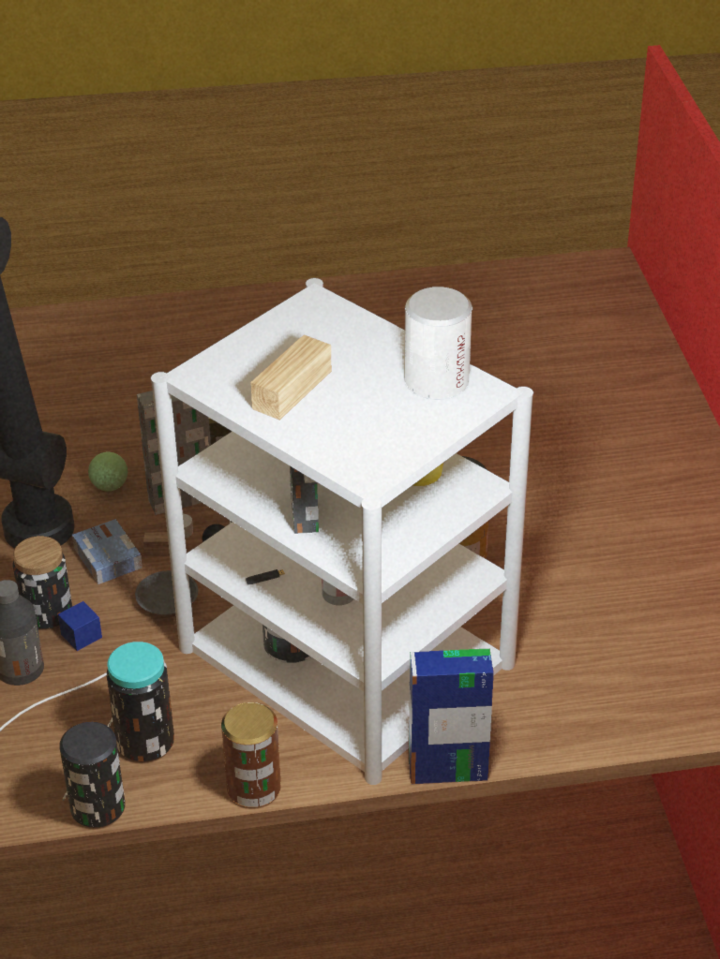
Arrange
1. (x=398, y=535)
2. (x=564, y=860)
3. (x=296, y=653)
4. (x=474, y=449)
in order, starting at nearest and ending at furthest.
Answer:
(x=398, y=535) < (x=296, y=653) < (x=474, y=449) < (x=564, y=860)

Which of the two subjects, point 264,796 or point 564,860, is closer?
point 264,796

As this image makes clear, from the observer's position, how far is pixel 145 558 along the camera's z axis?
254.7 cm

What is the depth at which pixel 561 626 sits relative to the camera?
8.003ft

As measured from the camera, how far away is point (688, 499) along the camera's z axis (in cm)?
263.1

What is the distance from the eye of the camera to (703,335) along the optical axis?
109.61 inches

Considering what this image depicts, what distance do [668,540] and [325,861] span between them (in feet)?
3.352

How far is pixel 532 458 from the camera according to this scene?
2.705 meters

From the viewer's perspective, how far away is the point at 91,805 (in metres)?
2.157

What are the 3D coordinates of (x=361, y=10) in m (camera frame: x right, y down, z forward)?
(0.004, -1.355, 5.290)

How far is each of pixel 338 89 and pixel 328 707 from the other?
11.078 ft

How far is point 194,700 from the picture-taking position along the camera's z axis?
234.4 centimetres

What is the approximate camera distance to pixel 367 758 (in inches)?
86.85

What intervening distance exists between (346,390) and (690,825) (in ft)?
4.584

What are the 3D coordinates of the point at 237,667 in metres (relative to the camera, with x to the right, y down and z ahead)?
(-0.158, 0.243, 2.365)

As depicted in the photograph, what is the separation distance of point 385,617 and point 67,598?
1.532 feet

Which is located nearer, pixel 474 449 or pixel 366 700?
pixel 366 700
